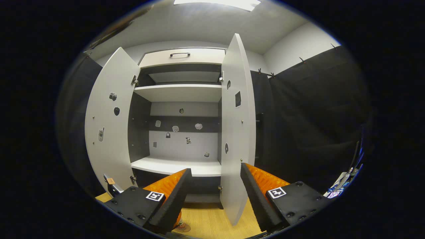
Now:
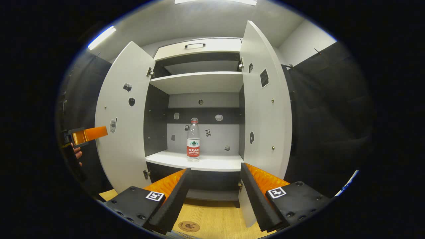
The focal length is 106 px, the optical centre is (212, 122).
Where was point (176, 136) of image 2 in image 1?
[157, 143]
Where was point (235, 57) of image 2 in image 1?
[217, 69]
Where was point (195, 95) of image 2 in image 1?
[176, 104]
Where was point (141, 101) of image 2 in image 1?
[125, 110]
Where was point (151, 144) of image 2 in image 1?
[134, 150]
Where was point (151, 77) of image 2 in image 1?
[135, 85]
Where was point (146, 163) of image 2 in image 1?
[132, 169]
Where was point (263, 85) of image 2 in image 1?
[236, 105]
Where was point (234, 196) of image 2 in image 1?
[216, 198]
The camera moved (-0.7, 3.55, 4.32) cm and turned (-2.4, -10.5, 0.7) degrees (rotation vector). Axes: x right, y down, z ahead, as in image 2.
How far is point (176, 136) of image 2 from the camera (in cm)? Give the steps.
Match in image 1: (157, 143)
Lens distortion: too large to triangulate
Depth ≈ 74.3 cm
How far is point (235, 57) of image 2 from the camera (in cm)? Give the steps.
Match in image 1: (217, 69)
Lens distortion: too large to triangulate
Depth ≈ 50.0 cm
